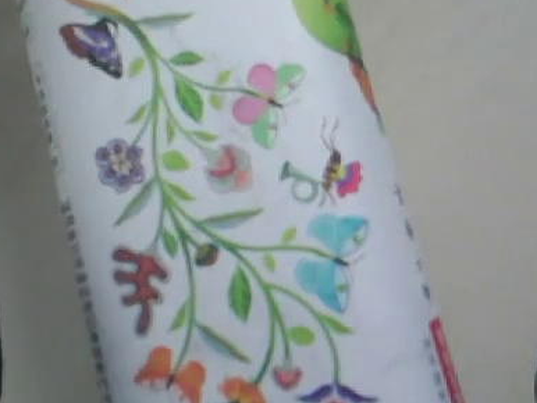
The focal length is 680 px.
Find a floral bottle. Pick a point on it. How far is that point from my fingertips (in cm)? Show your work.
Where the fingertips would meet: at (281, 344), depth ≈ 12.0 cm
Floral bottle: at (276, 366), depth ≈ 10.4 cm
Ahead = object depth - fingertip depth = 10.4 - 12.0 = -1.6 cm
Right of the fingertips ≈ -0.1 cm
Down from the fingertips ≈ -0.1 cm
Straight-line distance = √(ahead² + right² + down²) = √((-1.6)² + (-0.1)² + (-0.1)²) = 1.6 cm
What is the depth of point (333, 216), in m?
0.11
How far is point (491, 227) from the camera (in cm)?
16.5
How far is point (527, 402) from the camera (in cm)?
16.0
